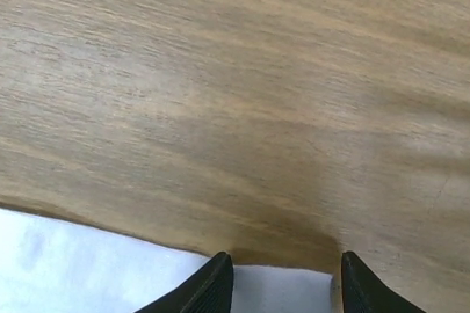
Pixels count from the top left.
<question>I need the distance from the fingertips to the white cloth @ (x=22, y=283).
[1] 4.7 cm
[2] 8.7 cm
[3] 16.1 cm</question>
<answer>[2] 8.7 cm</answer>
